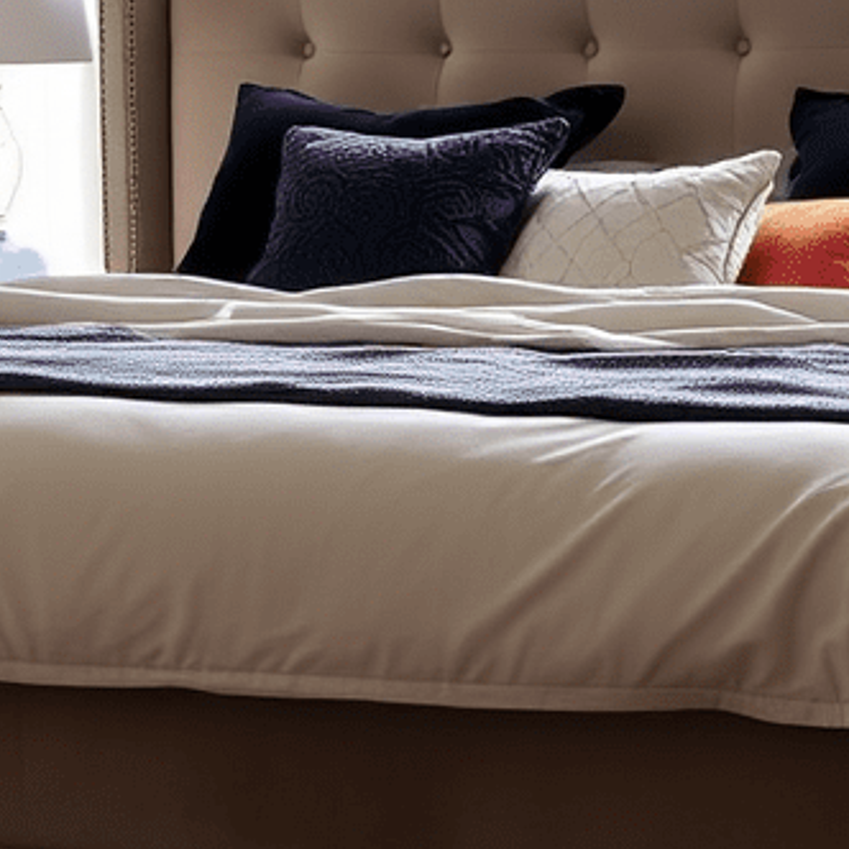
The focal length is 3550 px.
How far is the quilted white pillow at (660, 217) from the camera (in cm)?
471.5
